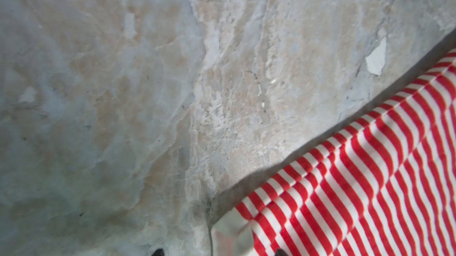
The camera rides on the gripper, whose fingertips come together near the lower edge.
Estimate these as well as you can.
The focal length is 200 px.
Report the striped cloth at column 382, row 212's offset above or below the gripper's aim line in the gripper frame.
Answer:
2.1 centimeters down
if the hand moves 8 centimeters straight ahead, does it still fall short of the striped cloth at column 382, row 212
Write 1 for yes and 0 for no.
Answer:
0
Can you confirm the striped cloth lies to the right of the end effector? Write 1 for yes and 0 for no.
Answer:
1
